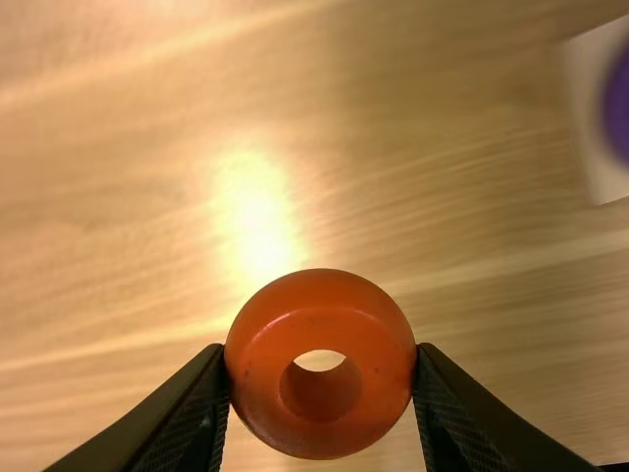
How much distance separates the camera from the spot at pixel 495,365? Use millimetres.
roughly 259 mm
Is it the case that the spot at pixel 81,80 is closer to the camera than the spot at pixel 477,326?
yes
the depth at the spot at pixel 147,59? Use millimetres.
roughly 203 mm
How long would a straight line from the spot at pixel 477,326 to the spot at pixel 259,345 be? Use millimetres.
roughly 206 mm
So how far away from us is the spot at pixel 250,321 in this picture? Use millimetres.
roughly 86 mm
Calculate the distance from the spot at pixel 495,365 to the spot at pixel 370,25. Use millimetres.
roughly 224 mm
